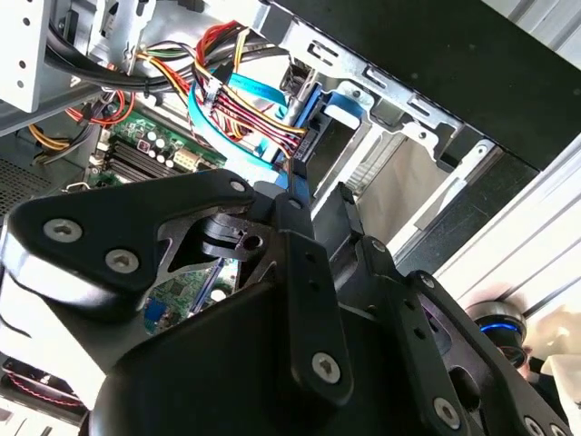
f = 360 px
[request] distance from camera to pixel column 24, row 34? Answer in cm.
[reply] Approximately 15.8 centimetres
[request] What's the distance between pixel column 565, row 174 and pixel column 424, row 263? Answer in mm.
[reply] Approximately 242 millimetres
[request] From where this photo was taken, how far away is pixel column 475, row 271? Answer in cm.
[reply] Approximately 39.2 centimetres
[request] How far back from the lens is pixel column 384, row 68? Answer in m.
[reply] Approximately 0.137 metres
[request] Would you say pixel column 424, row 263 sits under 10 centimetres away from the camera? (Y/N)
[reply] N
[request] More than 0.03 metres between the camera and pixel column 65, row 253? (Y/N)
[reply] Y
